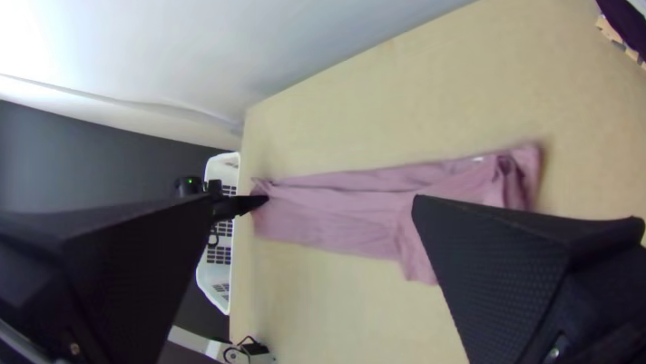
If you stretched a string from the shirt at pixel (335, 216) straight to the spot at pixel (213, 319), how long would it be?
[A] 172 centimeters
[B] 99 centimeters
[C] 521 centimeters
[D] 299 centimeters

[A]

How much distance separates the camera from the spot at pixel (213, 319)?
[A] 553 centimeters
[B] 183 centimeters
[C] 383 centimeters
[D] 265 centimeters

[B]

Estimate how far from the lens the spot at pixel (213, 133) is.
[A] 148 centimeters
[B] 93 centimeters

[A]

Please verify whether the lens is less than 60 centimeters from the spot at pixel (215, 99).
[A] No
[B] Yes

[A]

